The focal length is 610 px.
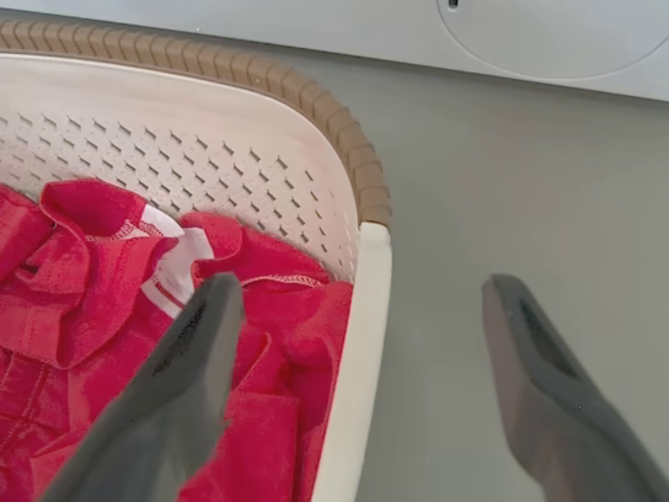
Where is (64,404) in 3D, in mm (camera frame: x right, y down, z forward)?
(-120, 68, 275)

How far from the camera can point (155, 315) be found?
0.939 feet

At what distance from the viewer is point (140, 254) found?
0.919 ft

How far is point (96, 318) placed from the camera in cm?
28.1

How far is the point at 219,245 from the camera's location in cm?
28.1

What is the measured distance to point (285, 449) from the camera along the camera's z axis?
9.43 inches

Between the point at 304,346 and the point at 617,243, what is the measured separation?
157 mm

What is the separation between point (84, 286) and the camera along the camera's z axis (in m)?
0.28

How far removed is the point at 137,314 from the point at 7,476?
0.284ft

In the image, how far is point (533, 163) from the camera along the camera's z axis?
28.5 centimetres

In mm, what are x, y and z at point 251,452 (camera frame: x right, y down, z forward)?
(-32, 79, 241)

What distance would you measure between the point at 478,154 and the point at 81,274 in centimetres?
19.2

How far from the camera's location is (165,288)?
0.935 feet

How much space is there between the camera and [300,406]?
0.25m

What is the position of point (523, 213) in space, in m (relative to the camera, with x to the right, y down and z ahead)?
(0.090, -0.018, 0.285)
